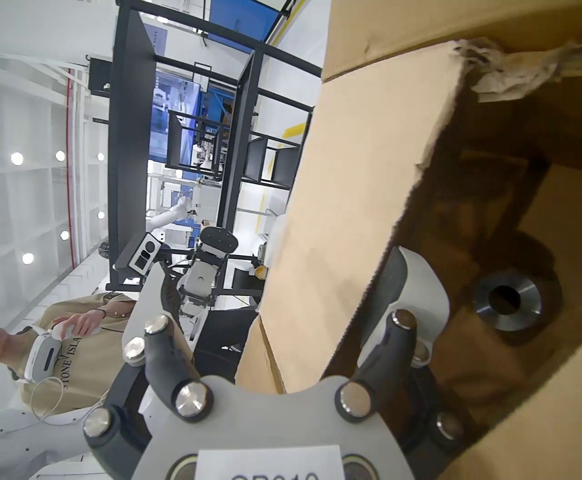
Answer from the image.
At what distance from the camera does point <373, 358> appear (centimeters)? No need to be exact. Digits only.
7
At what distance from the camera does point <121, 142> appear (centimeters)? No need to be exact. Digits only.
57
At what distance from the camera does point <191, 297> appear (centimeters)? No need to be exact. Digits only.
35
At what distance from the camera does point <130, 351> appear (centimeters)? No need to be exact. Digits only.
8
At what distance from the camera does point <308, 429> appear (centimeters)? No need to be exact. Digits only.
6
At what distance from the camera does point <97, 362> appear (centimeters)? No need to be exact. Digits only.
79
